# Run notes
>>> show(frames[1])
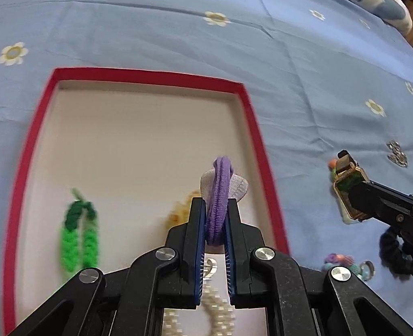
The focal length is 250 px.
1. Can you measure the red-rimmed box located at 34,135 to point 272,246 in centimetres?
approximately 23.1 centimetres
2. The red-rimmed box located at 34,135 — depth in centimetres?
approximately 18.5 centimetres
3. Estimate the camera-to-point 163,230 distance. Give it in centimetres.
approximately 19.8 centimetres
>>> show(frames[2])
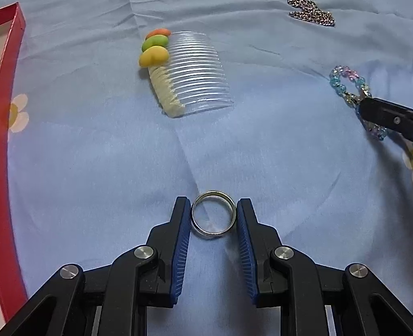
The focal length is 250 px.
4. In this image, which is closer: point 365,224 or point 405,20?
point 365,224
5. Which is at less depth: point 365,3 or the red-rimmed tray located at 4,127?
the red-rimmed tray located at 4,127
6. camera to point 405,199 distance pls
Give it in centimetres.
approximately 14.1 centimetres
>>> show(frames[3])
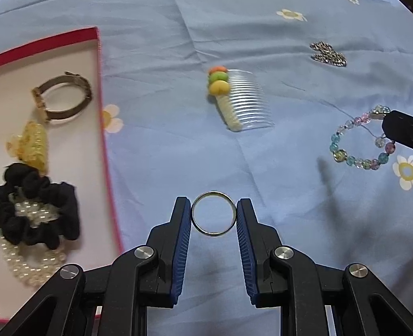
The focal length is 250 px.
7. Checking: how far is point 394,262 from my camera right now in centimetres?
approximately 16.5 centimetres
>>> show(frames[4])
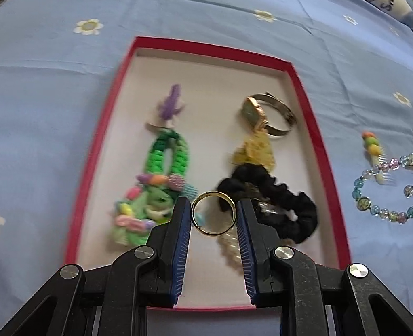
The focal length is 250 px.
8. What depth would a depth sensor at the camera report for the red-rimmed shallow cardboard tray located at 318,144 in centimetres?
approximately 24.3 centimetres
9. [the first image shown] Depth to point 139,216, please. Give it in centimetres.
approximately 19.8 centimetres
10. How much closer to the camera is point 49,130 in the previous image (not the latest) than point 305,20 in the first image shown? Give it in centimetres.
26.5 centimetres
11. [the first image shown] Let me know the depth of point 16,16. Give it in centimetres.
approximately 25.7 centimetres
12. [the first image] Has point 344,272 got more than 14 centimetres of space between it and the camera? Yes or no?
no
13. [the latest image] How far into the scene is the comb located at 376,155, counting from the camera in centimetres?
approximately 27.5 centimetres
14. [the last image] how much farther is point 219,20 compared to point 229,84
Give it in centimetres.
approximately 7.5 centimetres
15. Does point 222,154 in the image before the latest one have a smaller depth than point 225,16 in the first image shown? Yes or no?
yes
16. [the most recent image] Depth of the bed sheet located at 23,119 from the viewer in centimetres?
approximately 21.0 centimetres
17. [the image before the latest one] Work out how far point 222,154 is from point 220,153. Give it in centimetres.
approximately 0.2 centimetres
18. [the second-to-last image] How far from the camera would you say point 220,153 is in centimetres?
approximately 20.9 centimetres
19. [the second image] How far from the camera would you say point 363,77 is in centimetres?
approximately 19.2 centimetres
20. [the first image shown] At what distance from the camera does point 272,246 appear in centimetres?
approximately 20.3 centimetres
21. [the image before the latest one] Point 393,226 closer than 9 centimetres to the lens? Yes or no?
no
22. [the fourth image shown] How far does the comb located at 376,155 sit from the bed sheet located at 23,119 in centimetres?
approximately 42.7 centimetres
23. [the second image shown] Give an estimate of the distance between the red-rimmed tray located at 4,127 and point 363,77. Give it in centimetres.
approximately 29.8 centimetres
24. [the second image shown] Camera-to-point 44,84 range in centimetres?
approximately 14.7 centimetres
